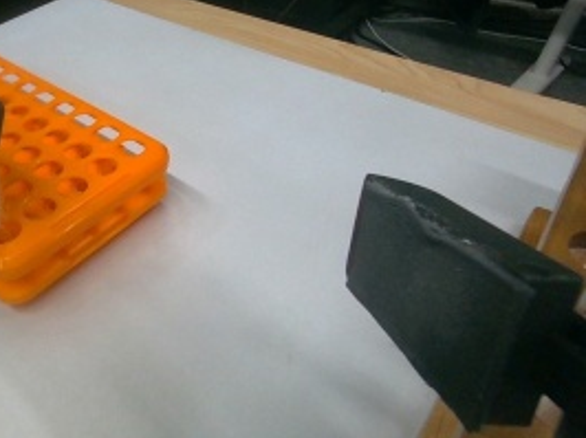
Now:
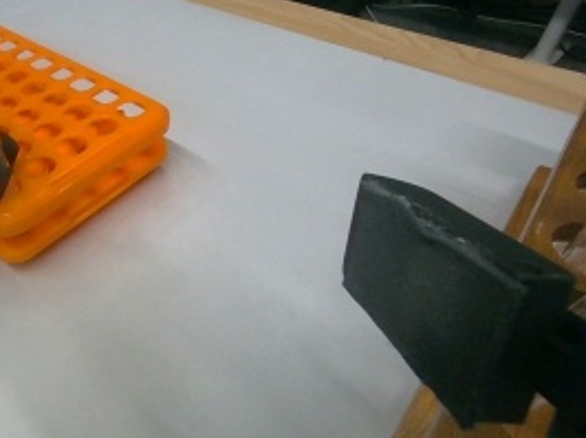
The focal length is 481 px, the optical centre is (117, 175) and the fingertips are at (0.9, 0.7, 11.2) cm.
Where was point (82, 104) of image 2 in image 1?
[84, 141]
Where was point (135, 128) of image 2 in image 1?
[136, 167]
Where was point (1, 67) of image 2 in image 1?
[4, 100]
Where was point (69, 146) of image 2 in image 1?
[70, 184]
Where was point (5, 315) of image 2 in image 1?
[5, 354]
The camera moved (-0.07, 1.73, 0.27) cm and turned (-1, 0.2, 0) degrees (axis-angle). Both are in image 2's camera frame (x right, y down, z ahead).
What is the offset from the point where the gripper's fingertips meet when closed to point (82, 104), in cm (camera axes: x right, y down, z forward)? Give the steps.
Match in image 1: (84, 141)
Lens distortion: small
Without the rotation = (84, 141) rotated by (1, -0.2, 0) degrees = (82, 133)
Disparity in y = 133 - 104 = 29 px
Pixels from centre = 133 - 175 = -42 px
Depth = (focal length * move down - pixels from centre * move ahead) / disparity = (481 * 1.73 - (-42) * 0.27) / 29 = (832.13 - (-11.34)) / 29 = 843.47 / 29 = 29.1 cm
Right of the camera = (x - centre x) * depth / focal length = (82 - 117) * 29.1 / 481 = -2.1 cm
Down from the camera = (y - centre y) * depth / focal length = (104 - 175) * 29.1 / 481 = -4.3 cm
From the fingertips = (right, down, depth) - fingertips = (-2.1, -4.3, 29.1) - (0.9, 0.7, 11.2) = (-3.0, -5.0, 17.9) cm
Would the fingertips close on that exact spot? no
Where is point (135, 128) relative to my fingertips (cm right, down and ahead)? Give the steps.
Match in image 1: (136, 167)
Lens distortion: small
Without the rotation = (136, 167) rotated by (1, -0.2, 0) degrees = (134, 159)
Disparity in y = 159 - 128 = 31 px
Pixels from centre = 159 - 175 = -16 px
Depth = (focal length * move down - pixels from centre * move ahead) / disparity = (481 * 1.73 - (-16) * 0.27) / 31 = (832.13 - (-4.32)) / 31 = 836.45 / 31 = 27.0 cm
Right of the camera = (x - centre x) * depth / focal length = (135 - 117) * 27.0 / 481 = 1.0 cm
Down from the camera = (y - centre y) * depth / focal length = (128 - 175) * 27.0 / 481 = -2.6 cm
From the fingertips = (right, down, depth) - fingertips = (1.0, -2.6, 27.0) - (0.9, 0.7, 11.2) = (0.1, -3.3, 15.8) cm
Would the fingertips close on that exact spot? no
